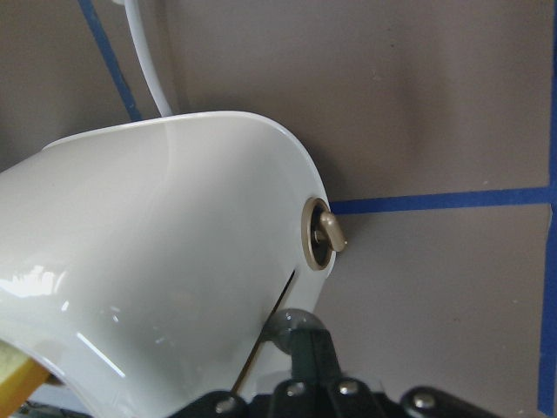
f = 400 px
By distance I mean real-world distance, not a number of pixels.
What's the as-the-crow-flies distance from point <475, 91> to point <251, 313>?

Straight line: 14.9 centimetres.

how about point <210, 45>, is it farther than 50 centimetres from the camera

no

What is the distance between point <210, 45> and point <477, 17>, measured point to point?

My estimate is 13.7 centimetres.

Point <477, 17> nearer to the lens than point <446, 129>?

yes

